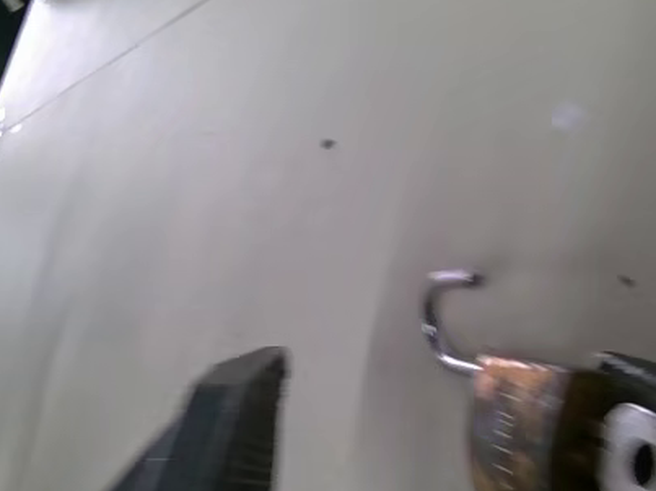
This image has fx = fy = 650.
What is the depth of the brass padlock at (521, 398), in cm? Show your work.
Real size ~ 2.0 cm
Edge pixels: (469, 416), (599, 374)
Size in the image = sqrt((599 - 469)**2 + (416 - 374)**2) = 137 px
Distance = focal length * real size / size in the image = 650 * 2.0 / 137 = 9.5 cm
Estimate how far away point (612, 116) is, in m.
0.109
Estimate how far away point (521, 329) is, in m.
0.110
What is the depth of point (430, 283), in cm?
12.7
